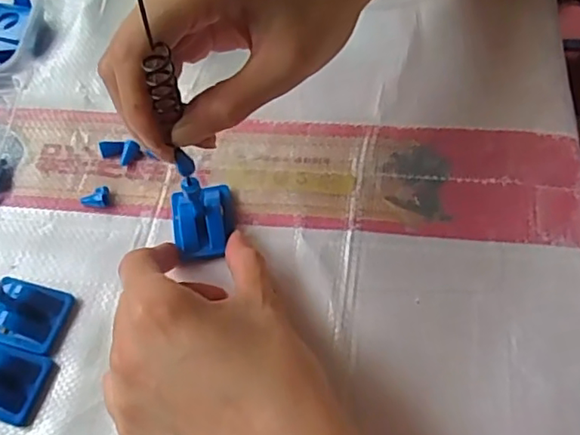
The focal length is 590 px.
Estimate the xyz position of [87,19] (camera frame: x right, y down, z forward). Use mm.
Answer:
(-149, -146, 424)

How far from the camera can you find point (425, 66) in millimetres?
390

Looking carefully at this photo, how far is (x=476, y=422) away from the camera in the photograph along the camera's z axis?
0.897ft

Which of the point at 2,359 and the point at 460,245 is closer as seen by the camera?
the point at 2,359

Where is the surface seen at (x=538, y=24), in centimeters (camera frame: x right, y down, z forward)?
(17.0, -13.3, 40.6)

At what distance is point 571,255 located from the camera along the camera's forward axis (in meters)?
0.314

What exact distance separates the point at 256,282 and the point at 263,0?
0.425 ft

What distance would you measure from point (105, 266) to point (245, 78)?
0.144 metres

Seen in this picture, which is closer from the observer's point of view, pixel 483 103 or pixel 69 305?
pixel 69 305

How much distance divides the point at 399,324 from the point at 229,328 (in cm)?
9.5

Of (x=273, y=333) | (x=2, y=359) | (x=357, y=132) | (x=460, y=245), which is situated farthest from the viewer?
(x=357, y=132)

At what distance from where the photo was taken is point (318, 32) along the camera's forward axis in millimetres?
253

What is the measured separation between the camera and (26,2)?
42.8 centimetres

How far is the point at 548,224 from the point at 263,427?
194mm

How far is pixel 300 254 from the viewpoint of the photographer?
1.055ft

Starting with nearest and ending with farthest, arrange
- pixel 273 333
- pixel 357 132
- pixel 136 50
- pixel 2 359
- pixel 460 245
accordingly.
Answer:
pixel 136 50 → pixel 273 333 → pixel 2 359 → pixel 460 245 → pixel 357 132

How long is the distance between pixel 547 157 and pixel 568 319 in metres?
0.099

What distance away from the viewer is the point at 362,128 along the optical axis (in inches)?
14.19

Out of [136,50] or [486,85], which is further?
[486,85]

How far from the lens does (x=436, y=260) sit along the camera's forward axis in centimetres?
31.5

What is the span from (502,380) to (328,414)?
9.9cm

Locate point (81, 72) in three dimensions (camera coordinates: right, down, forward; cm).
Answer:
(-14.3, -10.0, 39.8)

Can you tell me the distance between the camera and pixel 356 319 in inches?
11.74
